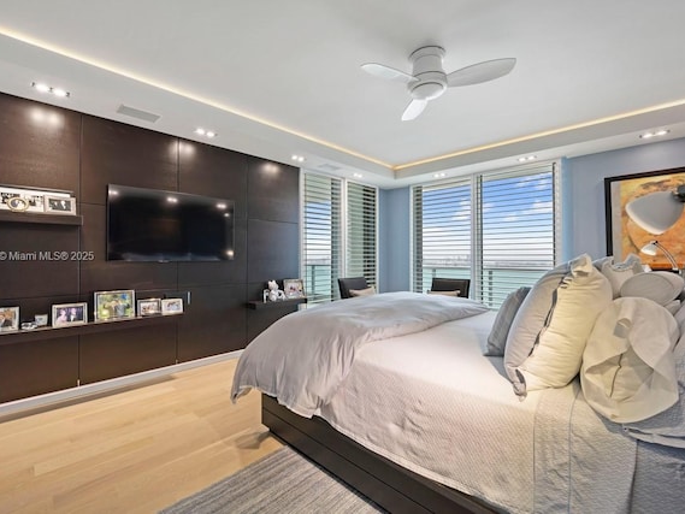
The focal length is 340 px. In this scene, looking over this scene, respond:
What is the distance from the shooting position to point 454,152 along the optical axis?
484 cm

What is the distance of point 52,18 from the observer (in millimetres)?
2038

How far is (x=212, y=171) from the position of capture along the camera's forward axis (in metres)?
3.85

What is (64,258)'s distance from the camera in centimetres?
284

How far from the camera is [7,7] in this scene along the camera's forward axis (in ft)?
6.36

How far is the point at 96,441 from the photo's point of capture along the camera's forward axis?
7.30 feet

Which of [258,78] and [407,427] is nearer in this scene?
[407,427]

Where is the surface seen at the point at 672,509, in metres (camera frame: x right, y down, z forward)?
(0.92, 0.70, 1.00)

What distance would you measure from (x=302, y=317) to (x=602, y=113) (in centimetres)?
367

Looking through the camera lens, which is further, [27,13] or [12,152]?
[12,152]

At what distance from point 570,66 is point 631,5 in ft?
2.12

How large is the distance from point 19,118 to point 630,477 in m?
4.16

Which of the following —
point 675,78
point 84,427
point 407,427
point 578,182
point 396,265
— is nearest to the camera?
point 407,427

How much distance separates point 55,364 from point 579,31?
4.65 metres

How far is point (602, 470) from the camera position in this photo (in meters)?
1.09

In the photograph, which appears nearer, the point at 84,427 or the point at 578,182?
the point at 84,427

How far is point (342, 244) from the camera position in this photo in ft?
17.9

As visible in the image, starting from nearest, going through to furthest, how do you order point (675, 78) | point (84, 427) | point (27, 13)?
point (27, 13), point (84, 427), point (675, 78)

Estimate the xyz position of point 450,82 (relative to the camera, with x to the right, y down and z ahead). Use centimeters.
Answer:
(75, -122, 244)

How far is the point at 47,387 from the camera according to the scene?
2768mm

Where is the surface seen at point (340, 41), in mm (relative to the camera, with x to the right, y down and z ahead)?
(-22, -1460, 2328)

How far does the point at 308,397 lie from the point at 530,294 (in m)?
1.19

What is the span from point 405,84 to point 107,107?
2.53 meters
